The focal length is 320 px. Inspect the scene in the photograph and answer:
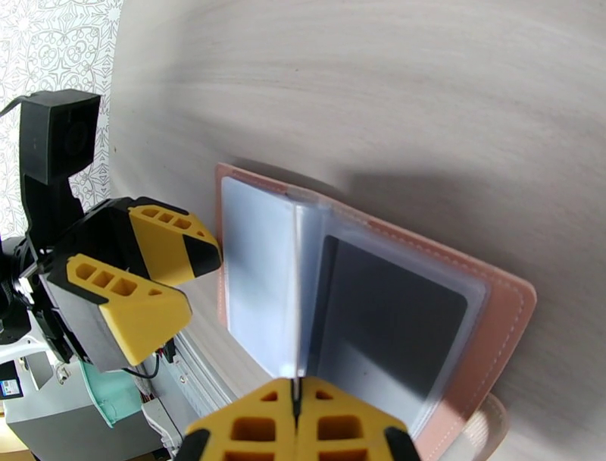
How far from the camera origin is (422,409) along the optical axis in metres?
0.09

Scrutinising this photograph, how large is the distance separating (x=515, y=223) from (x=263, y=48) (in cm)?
12.5

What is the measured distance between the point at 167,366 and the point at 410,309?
0.40 m

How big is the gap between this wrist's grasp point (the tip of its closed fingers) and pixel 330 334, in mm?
29

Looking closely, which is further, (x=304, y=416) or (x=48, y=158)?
(x=48, y=158)

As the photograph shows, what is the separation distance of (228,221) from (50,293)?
102 millimetres

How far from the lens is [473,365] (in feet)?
0.25

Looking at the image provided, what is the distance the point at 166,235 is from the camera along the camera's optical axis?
16.8 centimetres

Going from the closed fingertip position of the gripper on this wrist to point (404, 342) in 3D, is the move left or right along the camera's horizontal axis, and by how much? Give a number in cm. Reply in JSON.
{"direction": "right", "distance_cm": 3.0}

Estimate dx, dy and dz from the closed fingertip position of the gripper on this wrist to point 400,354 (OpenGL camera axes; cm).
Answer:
(2.9, 1.1, -0.3)

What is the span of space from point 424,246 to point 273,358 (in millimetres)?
93

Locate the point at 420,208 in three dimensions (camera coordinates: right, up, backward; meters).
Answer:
(0.035, 0.008, -0.090)

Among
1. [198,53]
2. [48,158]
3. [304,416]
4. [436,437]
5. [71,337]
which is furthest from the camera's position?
[198,53]

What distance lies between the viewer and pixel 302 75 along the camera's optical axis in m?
0.11

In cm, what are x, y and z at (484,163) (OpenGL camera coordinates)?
(4.8, 1.9, -7.2)

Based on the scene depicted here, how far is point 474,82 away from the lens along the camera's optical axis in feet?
0.22

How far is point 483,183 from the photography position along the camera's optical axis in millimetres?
74

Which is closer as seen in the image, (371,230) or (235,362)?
(371,230)

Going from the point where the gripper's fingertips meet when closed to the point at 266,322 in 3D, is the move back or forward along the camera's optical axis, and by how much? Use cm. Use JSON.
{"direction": "forward", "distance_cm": 5.2}

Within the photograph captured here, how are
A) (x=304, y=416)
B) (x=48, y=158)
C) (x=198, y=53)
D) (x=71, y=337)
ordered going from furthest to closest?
(x=198, y=53), (x=71, y=337), (x=48, y=158), (x=304, y=416)

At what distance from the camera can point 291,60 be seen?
0.12 meters

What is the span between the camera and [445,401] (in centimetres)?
8.4

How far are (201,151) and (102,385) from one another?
737mm

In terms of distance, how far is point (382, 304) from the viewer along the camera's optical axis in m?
0.10

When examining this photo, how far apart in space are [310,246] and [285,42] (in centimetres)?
8.6

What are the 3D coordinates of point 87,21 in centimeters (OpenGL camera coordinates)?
(-42.1, 41.9, -39.0)

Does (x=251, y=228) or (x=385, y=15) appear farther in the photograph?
(x=251, y=228)
